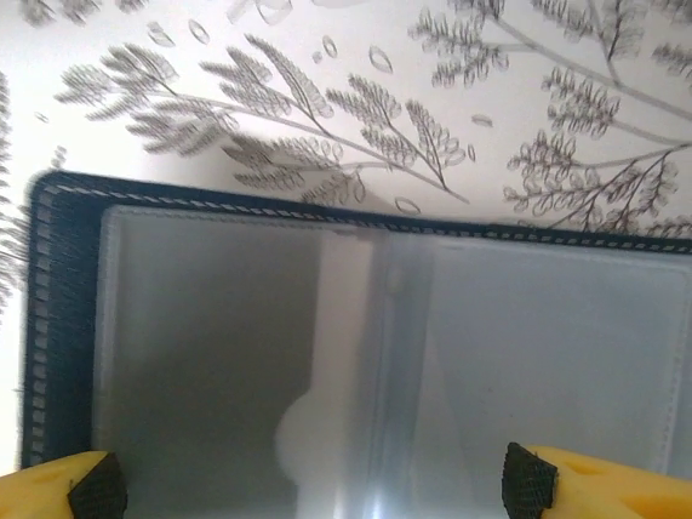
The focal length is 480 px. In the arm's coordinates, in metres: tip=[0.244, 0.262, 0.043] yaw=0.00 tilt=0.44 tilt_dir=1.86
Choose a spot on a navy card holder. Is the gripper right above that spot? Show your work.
Navy card holder: at (280, 328)
Spot straight below the gripper: (327, 426)
Offset right in the image ~ -0.012 m
Offset up in the image ~ 0.026 m
Image right, in the arm's axes = (cos(yaw), sin(yaw)) = (cos(0.00), sin(0.00)) = (1.000, 0.000)
Image up, in the arm's axes = (-sin(yaw), cos(yaw)) = (0.000, 1.000)
Move = offset right * image right + offset up * image up = -0.012 * (1.000, 0.000) + 0.026 * (0.000, 1.000) = (-0.012, 0.026) m
New position = tip + move = (0.244, 0.262) + (-0.012, 0.026) = (0.232, 0.288) m
Length of the move = sqrt((-0.012)**2 + 0.026**2) = 0.029 m
Lined up (within 0.02 m)? 0.029 >= 0.02, so no
